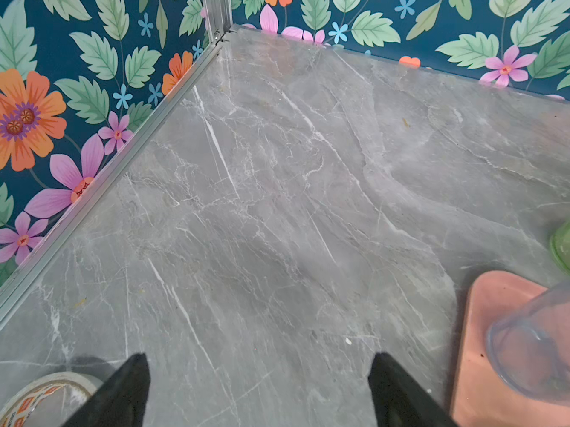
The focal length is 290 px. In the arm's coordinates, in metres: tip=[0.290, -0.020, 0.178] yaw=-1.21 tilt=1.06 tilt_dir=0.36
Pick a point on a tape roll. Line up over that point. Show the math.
Tape roll: at (10, 424)
Going straight down, the gripper lands at: (259, 397)
Error right in the picture ≈ -0.189 m
Error up in the picture ≈ -0.016 m
Picture right, in the arm's axes = (cos(yaw), sin(yaw)) = (cos(-1.21), sin(-1.21)) = (0.353, -0.936)
Picture up, in the arm's axes = (-sin(yaw), cos(yaw)) = (0.936, 0.353)
Move = error right × picture right + error up × picture up = -0.189 × (0.353, -0.936) + (-0.016) × (0.936, 0.353) = (-0.082, 0.171) m
Goal = tip + move = (0.290, -0.020) + (-0.082, 0.171) = (0.208, 0.151) m
Length of the move = √((-0.082)² + 0.171²) = 0.190 m
Already lined up (within 0.02 m)? 0.190 ≥ 0.02, so no
